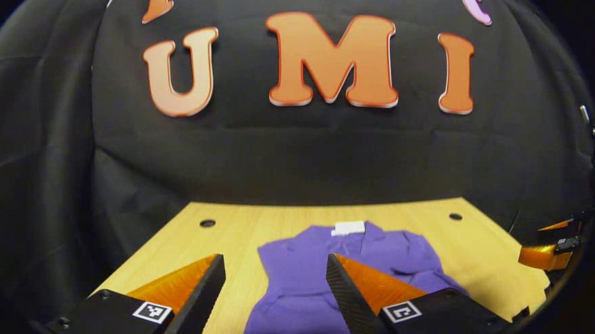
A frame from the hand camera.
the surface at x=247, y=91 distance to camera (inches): 24.3
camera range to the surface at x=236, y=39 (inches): 21.6
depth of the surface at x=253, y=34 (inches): 21.3
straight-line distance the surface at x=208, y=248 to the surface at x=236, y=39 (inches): 28.5
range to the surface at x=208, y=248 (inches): 21.3
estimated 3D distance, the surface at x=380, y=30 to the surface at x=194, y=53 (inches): 23.5
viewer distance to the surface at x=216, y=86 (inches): 24.1
